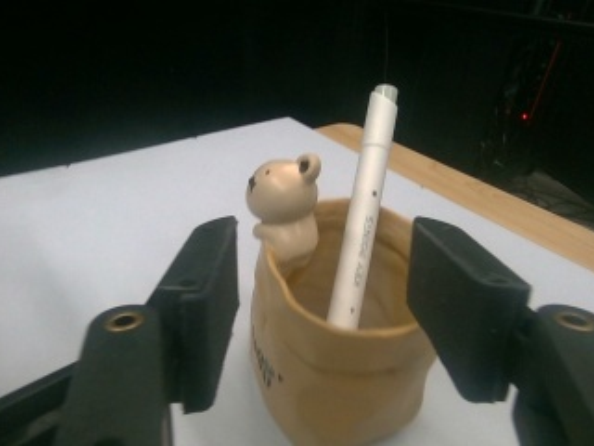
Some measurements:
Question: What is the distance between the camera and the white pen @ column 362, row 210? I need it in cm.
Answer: 16.3

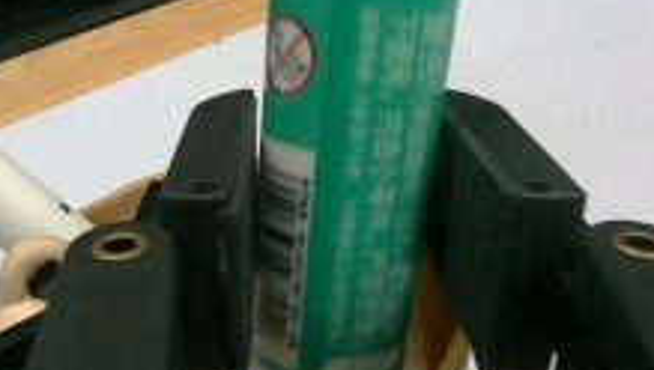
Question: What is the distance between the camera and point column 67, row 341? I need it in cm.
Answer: 5.5

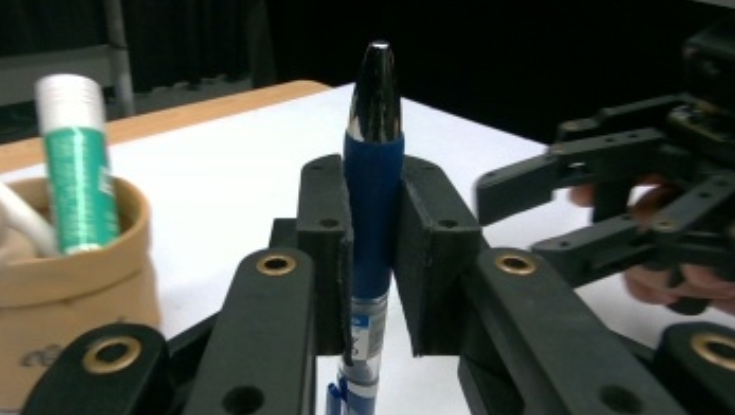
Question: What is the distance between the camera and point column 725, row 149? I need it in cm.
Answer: 19.5

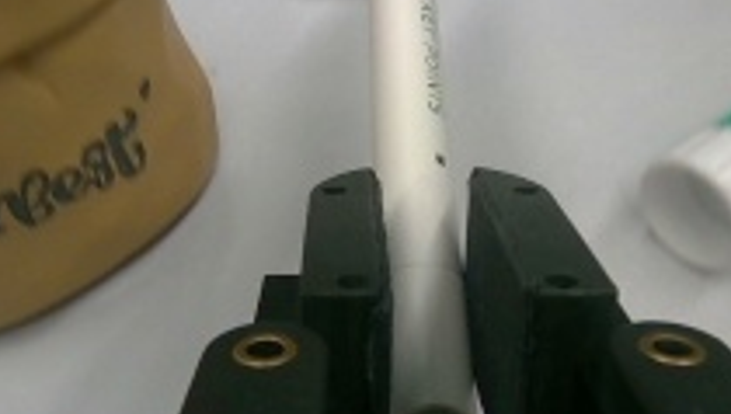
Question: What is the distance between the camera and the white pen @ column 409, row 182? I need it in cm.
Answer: 10.9

